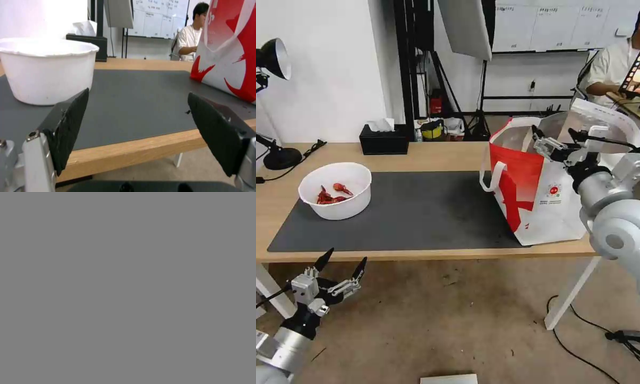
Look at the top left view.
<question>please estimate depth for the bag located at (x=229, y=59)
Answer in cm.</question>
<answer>about 42.8 cm</answer>
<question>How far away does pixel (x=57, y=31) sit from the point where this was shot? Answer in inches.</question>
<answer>about 27.9 in</answer>
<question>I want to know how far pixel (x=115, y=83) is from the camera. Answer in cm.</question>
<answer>about 45.5 cm</answer>
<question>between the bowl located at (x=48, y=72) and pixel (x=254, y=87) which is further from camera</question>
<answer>pixel (x=254, y=87)</answer>
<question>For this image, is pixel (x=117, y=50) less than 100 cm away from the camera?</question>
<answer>no</answer>
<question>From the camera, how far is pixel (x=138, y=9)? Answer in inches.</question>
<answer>about 106.6 in</answer>
